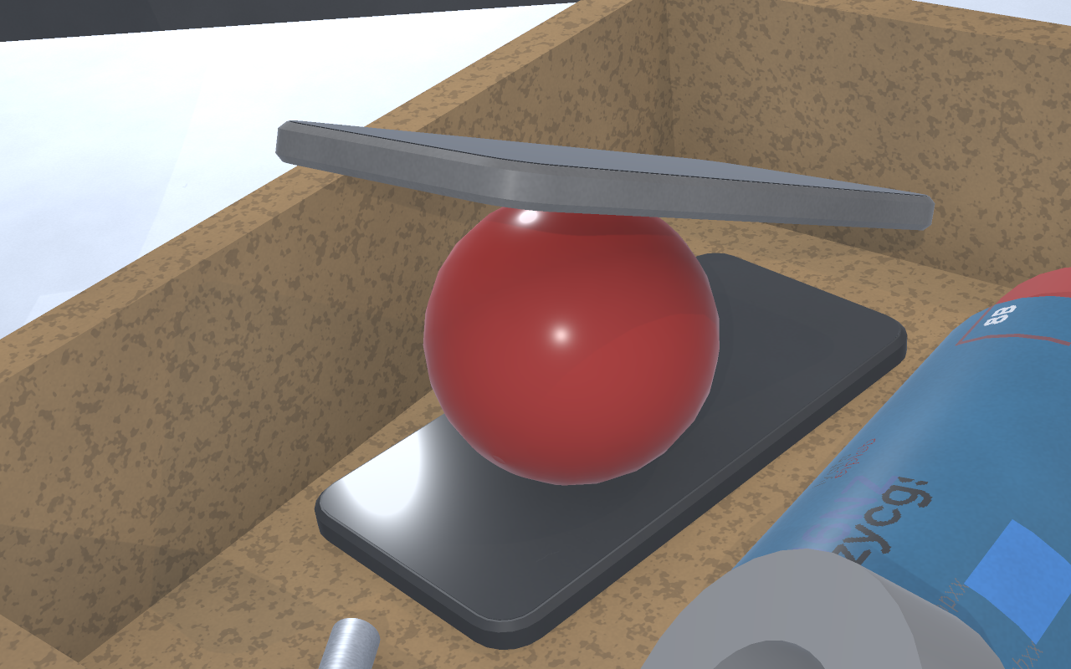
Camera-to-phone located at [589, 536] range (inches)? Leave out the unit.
13.6
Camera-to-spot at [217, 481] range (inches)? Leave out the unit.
14.1
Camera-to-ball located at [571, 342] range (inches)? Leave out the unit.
12.6
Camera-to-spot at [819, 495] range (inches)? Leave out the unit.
10.3
